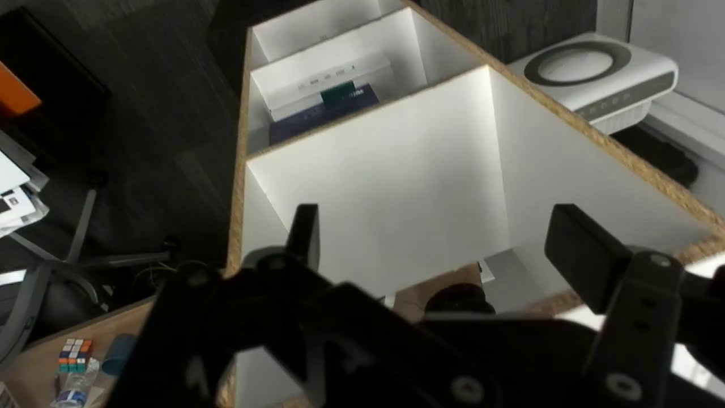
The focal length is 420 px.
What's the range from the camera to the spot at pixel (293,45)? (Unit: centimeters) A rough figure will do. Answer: The distance from the camera to the spot at pixel (293,45) is 89 cm.
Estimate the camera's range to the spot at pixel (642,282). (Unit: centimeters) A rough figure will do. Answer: From the viewpoint of this photo, the spot at pixel (642,282) is 10 cm away.
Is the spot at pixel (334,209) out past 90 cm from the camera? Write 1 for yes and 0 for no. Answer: 0
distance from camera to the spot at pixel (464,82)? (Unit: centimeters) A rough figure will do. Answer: The spot at pixel (464,82) appears at a camera distance of 45 cm.
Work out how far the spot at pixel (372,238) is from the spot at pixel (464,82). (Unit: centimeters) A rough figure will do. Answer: The straight-line distance between the spot at pixel (372,238) and the spot at pixel (464,82) is 23 cm.
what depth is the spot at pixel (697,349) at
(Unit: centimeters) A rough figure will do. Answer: From the viewpoint of this photo, the spot at pixel (697,349) is 12 cm away.
